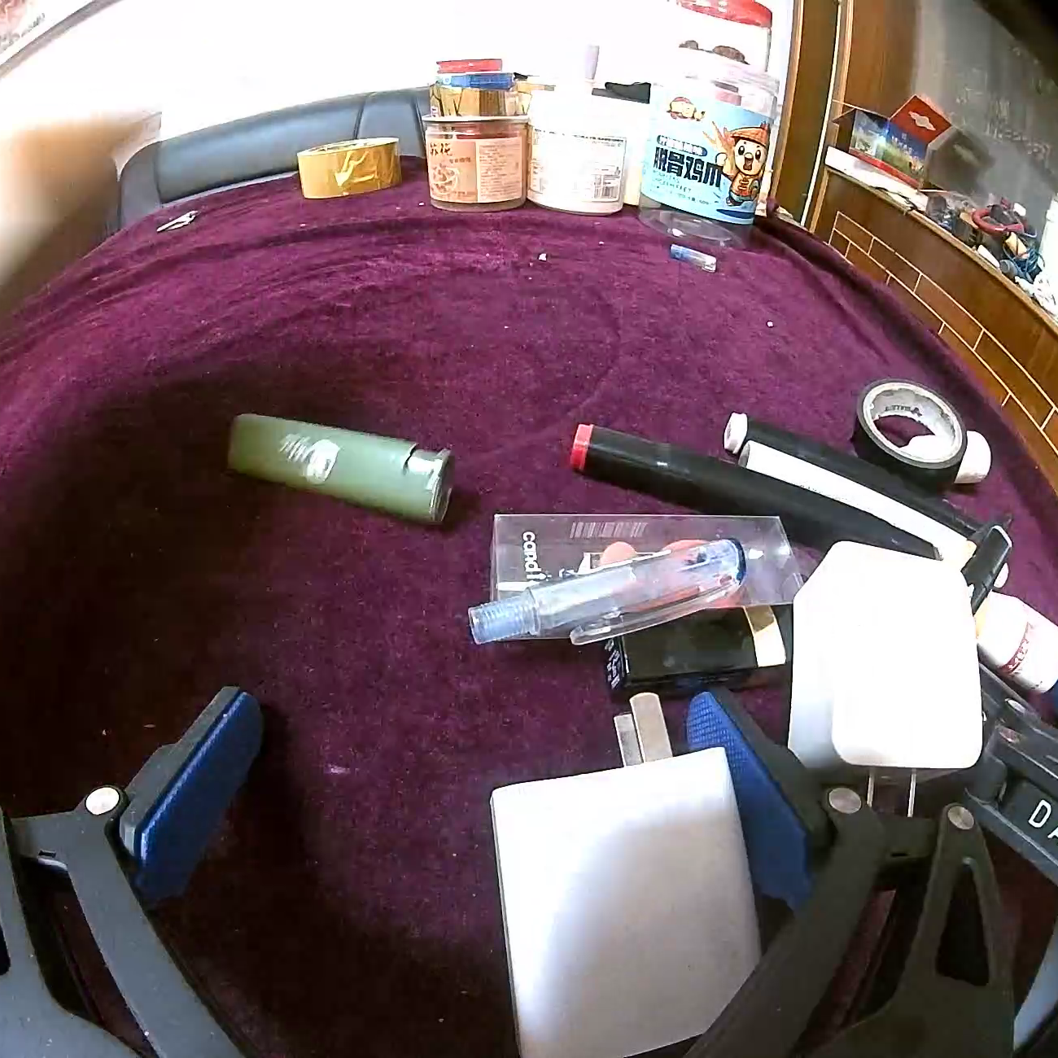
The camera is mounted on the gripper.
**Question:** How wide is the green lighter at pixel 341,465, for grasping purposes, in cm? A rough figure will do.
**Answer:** ~2 centimetres

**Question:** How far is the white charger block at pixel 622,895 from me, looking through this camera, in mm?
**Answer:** ~64 millimetres

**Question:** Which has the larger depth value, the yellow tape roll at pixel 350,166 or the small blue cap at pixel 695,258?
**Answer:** the yellow tape roll

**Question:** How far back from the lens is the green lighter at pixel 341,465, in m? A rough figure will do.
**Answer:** ~0.14 metres

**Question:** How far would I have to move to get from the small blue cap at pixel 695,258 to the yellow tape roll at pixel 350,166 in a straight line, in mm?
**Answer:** ~322 millimetres

